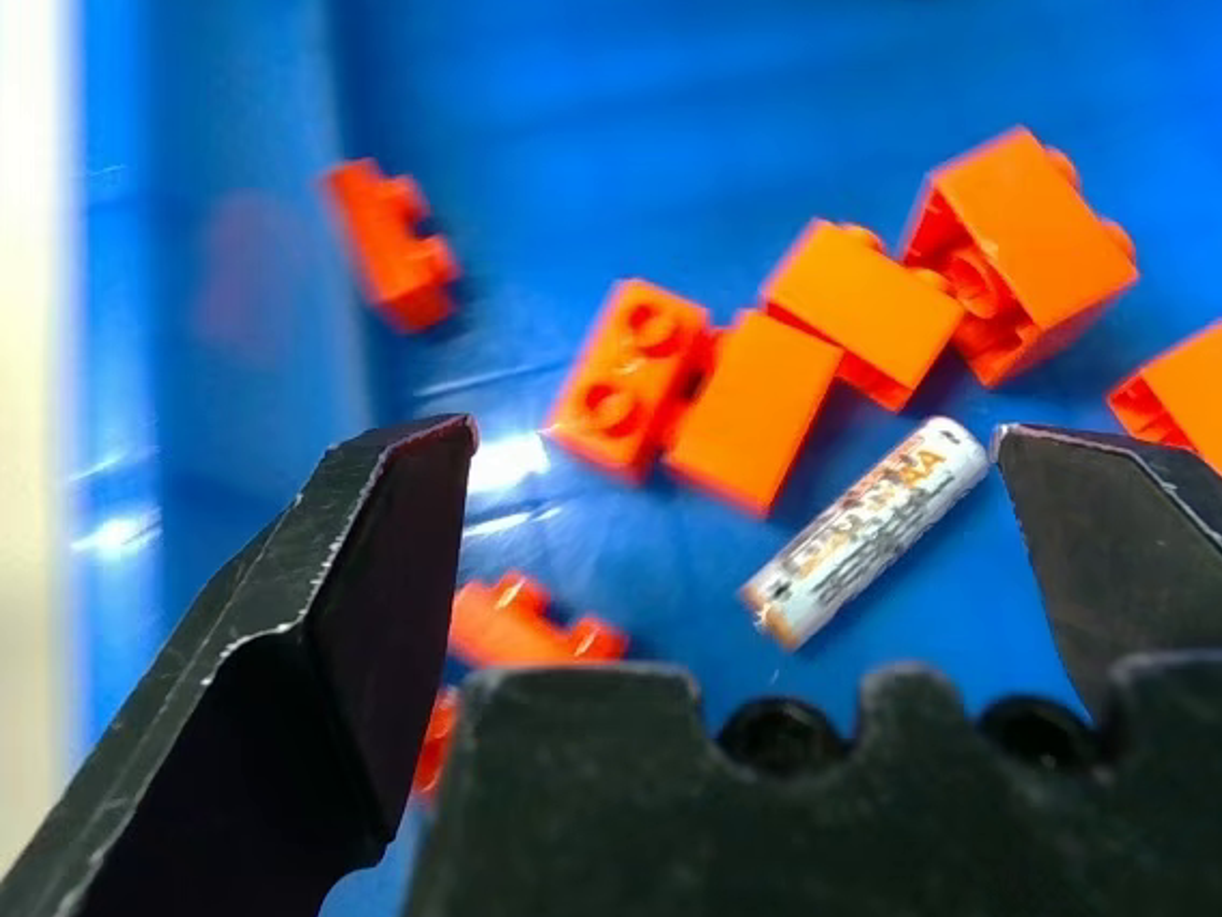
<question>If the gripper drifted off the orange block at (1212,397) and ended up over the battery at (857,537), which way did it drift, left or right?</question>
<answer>left</answer>
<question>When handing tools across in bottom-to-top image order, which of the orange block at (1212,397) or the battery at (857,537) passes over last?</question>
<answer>the orange block</answer>
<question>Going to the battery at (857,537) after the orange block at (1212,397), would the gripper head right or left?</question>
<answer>left</answer>
